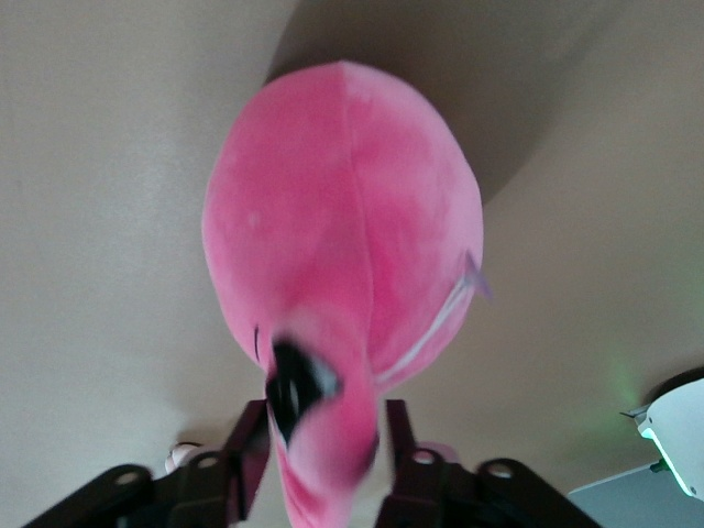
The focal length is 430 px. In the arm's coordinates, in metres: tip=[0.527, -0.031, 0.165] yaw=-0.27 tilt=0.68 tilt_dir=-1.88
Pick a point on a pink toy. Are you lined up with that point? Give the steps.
Pink toy: at (343, 231)
Where the gripper would land if lowered vertically: (326, 420)
Gap right in the image ≈ 0.006 m
Gap up in the image ≈ 0.064 m
Image right, in the arm's axes = (cos(yaw), sin(yaw)) = (cos(-0.27), sin(-0.27)) = (0.964, -0.267)
Image up, in the arm's axes = (-sin(yaw), cos(yaw)) = (0.267, 0.964)
Move = gap right · image right + gap up · image up = 0.006 · (0.964, -0.267) + 0.064 · (0.267, 0.964) = (0.023, 0.060) m
New position = tip + move = (0.527, -0.031) + (0.023, 0.060) = (0.550, 0.029) m
Length of the move = √(0.023² + 0.060²) = 0.064 m
Lined up (within 0.02 m)? 0.064 ≥ 0.02, so no
